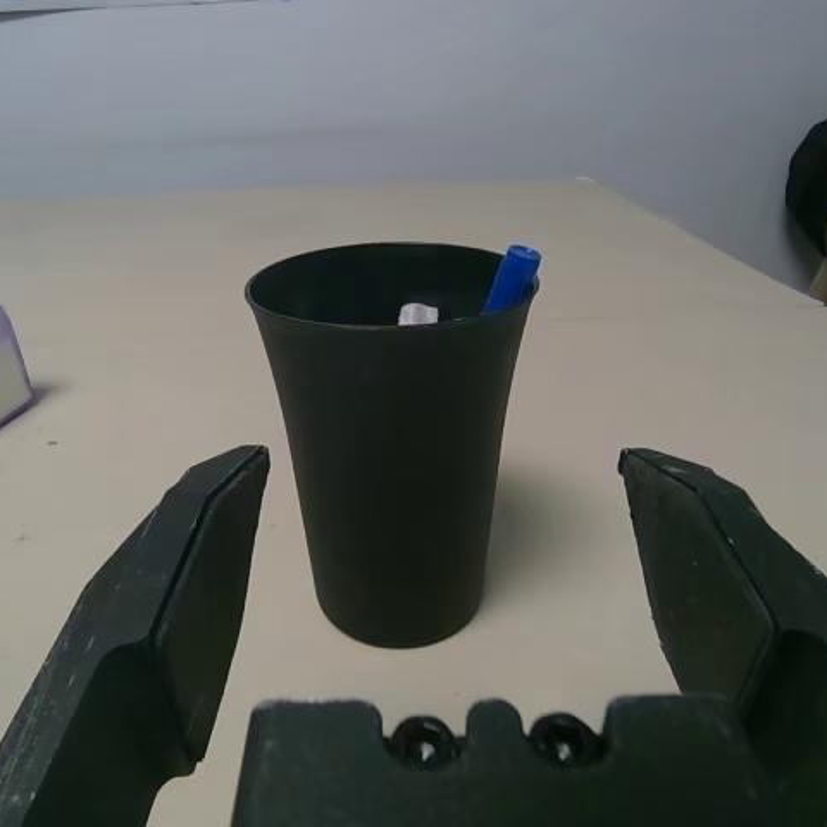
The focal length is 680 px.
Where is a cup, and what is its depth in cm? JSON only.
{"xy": [393, 440], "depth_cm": 18.2}
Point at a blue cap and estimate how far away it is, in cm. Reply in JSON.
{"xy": [512, 274], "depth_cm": 18.6}
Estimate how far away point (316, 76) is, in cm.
129.7
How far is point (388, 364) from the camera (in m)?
0.169
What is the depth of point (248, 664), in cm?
21.7
